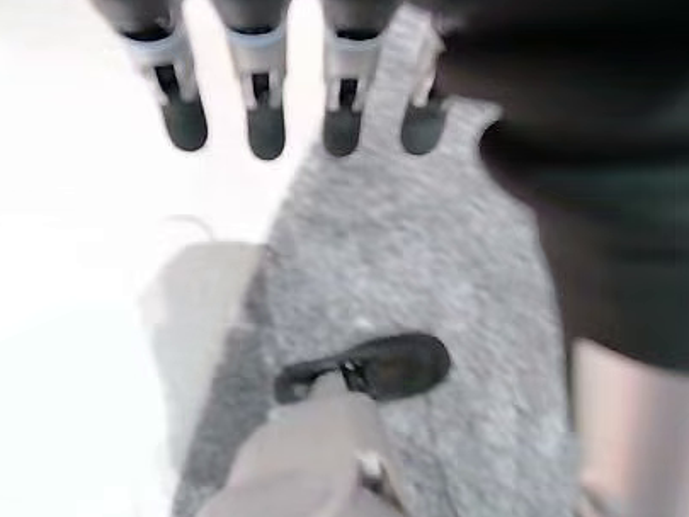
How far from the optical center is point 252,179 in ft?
1.951

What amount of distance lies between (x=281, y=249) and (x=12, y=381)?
0.333 meters

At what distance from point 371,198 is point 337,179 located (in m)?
0.044

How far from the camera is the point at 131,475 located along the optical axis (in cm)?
55.7

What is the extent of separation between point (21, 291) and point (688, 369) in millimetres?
646

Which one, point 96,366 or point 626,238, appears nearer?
point 626,238

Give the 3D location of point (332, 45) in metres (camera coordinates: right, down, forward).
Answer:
(-0.002, -0.038, 0.096)

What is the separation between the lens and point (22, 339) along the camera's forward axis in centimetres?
56.3

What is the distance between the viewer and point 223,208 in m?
0.590

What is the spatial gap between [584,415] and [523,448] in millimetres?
528

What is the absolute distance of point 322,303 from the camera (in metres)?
0.587

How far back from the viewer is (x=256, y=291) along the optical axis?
0.583 meters

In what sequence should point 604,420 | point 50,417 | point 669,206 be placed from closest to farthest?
point 669,206 < point 604,420 < point 50,417

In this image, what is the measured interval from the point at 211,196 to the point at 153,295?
129mm

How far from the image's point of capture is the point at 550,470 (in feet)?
1.928

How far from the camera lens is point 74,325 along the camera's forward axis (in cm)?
56.8

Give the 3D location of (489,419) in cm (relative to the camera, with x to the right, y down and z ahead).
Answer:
(15.8, 17.6, 58.8)

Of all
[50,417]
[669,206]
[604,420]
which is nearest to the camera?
[669,206]

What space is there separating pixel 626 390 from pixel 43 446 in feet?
2.038

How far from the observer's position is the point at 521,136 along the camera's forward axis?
55 mm

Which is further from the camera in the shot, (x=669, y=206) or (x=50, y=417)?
(x=50, y=417)

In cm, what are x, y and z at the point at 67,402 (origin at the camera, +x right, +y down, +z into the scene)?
(-30.6, 15.9, 56.0)

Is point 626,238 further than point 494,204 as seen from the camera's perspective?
No
